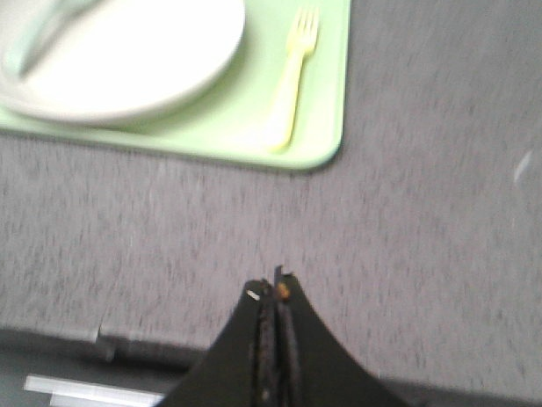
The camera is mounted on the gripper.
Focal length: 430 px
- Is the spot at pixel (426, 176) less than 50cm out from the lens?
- Yes
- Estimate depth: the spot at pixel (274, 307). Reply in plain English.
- It's 9.6cm away.
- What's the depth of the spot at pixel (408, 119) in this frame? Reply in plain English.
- Depth: 35.3cm.
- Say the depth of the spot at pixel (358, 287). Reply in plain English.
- Close to 26.8cm.
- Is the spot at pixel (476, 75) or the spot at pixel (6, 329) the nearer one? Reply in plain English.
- It's the spot at pixel (6, 329).
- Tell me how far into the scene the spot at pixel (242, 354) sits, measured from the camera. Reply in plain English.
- It's 7.8cm away.
